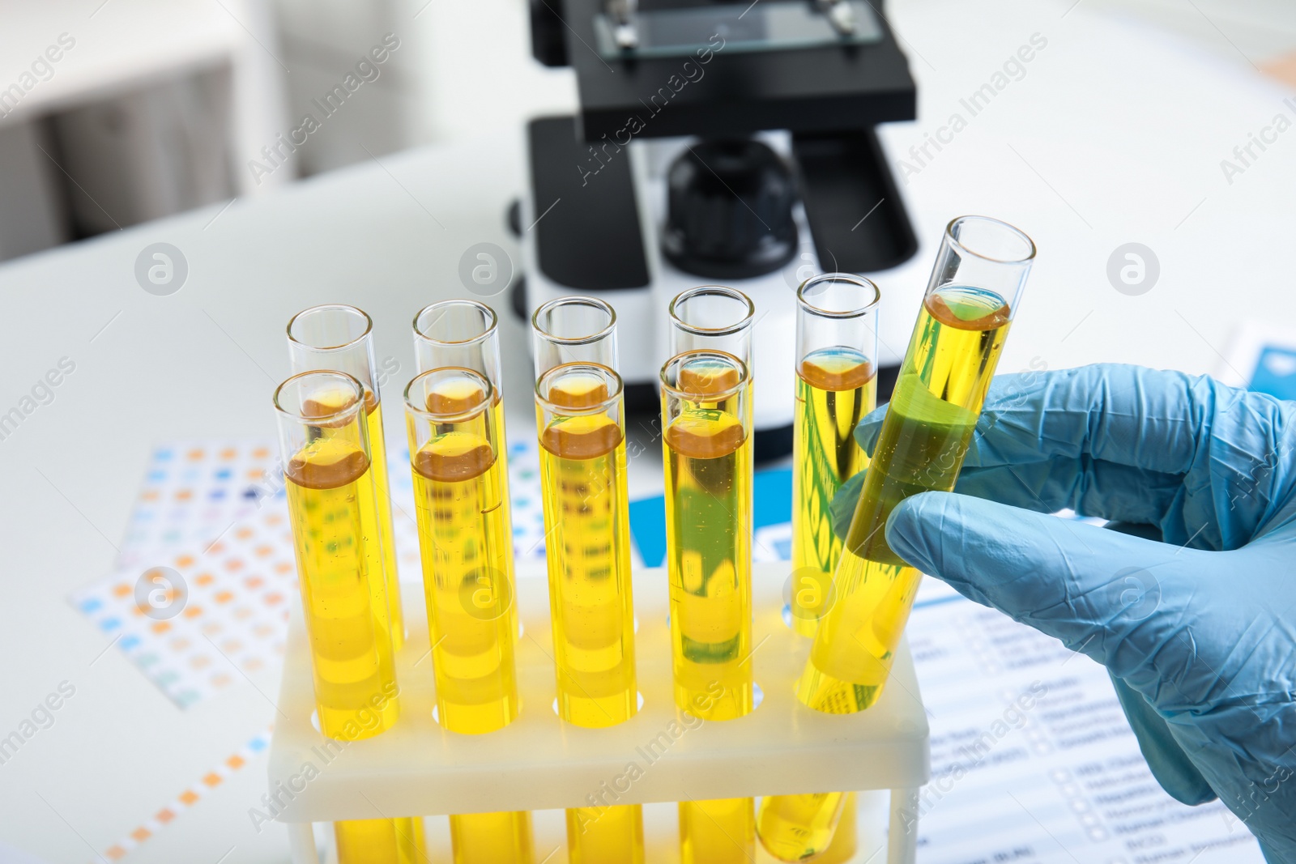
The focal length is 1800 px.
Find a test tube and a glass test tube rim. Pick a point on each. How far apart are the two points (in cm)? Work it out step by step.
Test tube: pixel (918, 453), depth ~ 32.4 cm
Glass test tube rim: pixel (323, 419), depth ~ 30.6 cm
Gap across the image ~ 10.4 cm
Depth gap = 32.4 - 30.6 = 1.8 cm
Total distance = sqrt(gap across the image**2 + depth gap**2) = sqrt(10.4**2 + 1.8**2) = 10.6 cm
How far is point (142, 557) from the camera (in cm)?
47.9
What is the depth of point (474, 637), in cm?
33.0
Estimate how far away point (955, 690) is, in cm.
44.3
